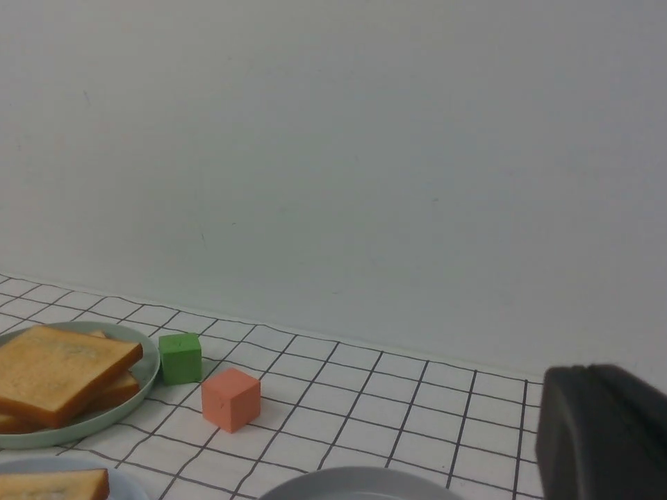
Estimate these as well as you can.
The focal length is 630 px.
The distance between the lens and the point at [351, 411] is 55.4 cm.
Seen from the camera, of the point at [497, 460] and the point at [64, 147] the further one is the point at [64, 147].
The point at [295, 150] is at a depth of 62.6 cm.
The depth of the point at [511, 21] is 52.7 cm.
